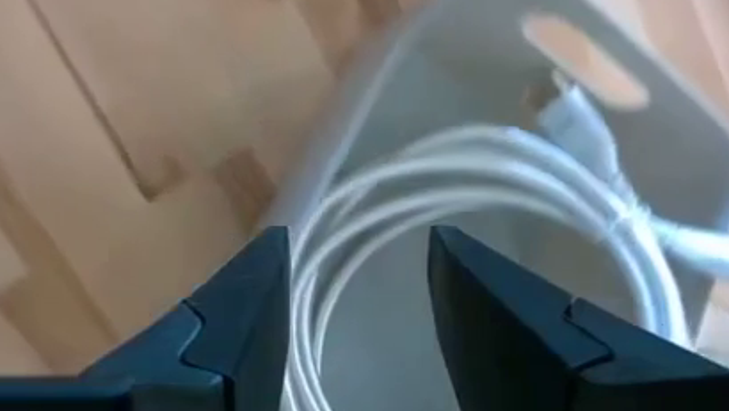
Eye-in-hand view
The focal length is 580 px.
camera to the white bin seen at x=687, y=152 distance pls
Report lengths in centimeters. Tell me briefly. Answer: Roughly 22.4cm from the viewpoint.
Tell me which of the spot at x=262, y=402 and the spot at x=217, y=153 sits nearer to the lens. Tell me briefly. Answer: The spot at x=262, y=402 sits closer.
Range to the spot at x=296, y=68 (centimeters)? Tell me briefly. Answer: I'd estimate 22.5cm.
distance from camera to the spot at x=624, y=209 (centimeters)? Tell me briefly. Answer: That's 19.7cm.
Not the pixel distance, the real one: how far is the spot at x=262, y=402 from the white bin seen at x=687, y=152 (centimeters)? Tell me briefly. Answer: My estimate is 20.5cm.
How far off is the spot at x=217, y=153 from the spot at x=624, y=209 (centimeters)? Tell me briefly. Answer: The distance is about 14.2cm.
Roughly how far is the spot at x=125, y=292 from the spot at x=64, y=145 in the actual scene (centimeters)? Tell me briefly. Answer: Straight line: 5.5cm.
